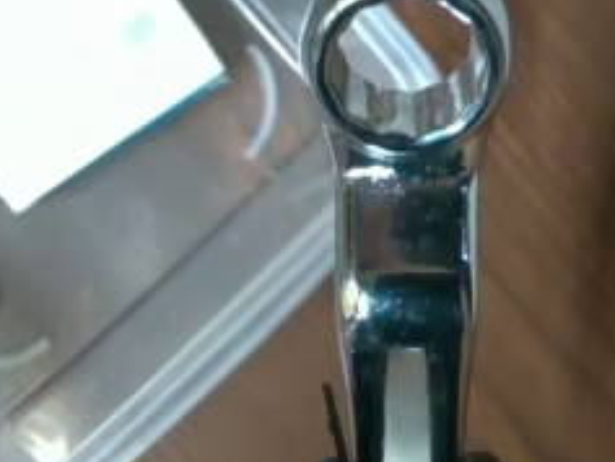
| the point at (452,211) depth estimate | 3 inches |
| measured depth of the point at (432,434) | 3 inches |
| the point at (190,128) camera depth | 11 inches |
| dist the point at (432,434) to the point at (229,234) | 9 inches |
| sensor-to-point at (286,14) distance | 11 inches |
| real distance the point at (24,388) to the point at (286,14) | 6 inches |
